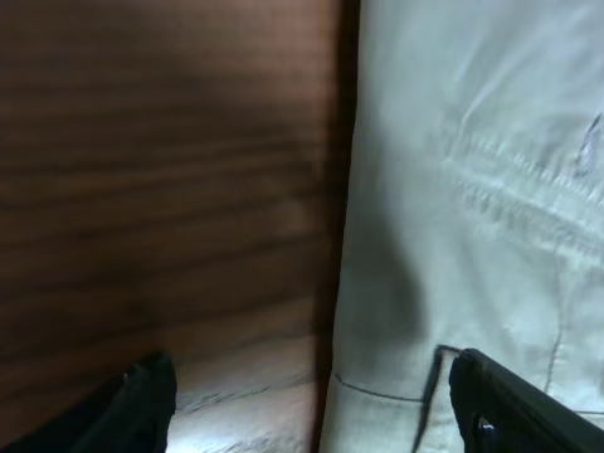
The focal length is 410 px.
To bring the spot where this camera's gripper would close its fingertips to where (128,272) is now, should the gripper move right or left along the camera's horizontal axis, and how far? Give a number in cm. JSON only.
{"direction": "left", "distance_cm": 4.3}

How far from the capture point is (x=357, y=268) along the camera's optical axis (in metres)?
0.12

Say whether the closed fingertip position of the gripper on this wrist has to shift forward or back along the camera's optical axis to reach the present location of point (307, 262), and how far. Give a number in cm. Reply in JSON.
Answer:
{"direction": "forward", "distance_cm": 2.2}

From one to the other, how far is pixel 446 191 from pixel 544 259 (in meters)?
0.05

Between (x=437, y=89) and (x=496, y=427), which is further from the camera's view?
(x=437, y=89)

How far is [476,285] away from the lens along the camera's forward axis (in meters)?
0.14

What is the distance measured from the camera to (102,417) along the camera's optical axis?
0.07m

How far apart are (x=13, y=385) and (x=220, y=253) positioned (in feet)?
0.17

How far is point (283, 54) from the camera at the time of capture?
0.11 meters

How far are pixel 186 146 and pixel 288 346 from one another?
0.199 ft

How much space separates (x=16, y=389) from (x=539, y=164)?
6.62 inches

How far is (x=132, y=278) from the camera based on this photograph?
97 millimetres

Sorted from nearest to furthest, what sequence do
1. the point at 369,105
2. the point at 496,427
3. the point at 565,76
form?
the point at 496,427 < the point at 369,105 < the point at 565,76

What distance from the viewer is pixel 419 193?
0.415 ft

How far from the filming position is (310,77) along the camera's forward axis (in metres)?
0.12

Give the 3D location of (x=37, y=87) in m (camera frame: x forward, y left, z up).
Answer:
(0.088, 0.056, 0.030)

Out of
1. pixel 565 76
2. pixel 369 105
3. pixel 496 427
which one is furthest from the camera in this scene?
pixel 565 76

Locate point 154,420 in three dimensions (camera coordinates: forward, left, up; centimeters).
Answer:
(8.4, 3.0, -4.0)

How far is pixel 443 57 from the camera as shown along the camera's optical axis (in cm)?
12.8

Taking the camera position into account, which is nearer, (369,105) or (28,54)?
(28,54)

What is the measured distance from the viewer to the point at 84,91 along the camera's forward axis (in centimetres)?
9.2

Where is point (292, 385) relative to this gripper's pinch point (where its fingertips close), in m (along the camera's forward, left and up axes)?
(0.021, 0.005, -0.011)

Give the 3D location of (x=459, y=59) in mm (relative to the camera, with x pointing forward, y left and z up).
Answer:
(130, -51, 54)

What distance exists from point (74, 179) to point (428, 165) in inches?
3.83

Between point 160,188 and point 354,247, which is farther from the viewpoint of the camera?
point 354,247

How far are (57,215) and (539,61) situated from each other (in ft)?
0.52

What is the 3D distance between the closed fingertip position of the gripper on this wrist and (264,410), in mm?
27
